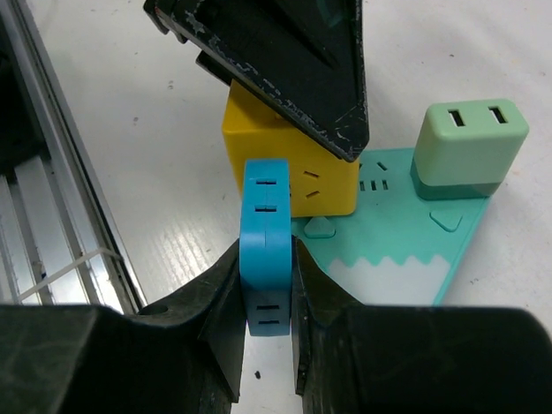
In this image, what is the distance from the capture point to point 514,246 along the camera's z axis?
207 mm

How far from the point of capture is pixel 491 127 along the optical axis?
0.491ft

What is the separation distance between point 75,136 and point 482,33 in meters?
0.338

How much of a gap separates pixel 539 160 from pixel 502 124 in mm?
105

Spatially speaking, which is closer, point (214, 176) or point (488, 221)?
point (488, 221)

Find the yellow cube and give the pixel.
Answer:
(289, 157)

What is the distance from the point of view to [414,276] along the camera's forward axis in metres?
0.169

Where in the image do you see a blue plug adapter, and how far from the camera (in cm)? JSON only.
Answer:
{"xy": [265, 232], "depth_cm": 11.0}

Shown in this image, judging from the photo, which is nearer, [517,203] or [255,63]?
[255,63]

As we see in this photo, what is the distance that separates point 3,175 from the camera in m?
0.275

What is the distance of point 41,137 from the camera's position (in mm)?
279

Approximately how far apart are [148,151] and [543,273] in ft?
0.908

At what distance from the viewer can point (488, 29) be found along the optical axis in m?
0.268

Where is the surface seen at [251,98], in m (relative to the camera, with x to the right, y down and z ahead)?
(-0.011, -0.048, 0.153)

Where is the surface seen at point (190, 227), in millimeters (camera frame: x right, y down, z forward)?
(-59, 14, 240)

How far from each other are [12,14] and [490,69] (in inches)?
17.18

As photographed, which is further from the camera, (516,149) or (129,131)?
(129,131)

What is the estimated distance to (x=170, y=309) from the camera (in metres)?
0.077

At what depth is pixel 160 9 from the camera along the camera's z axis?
95mm
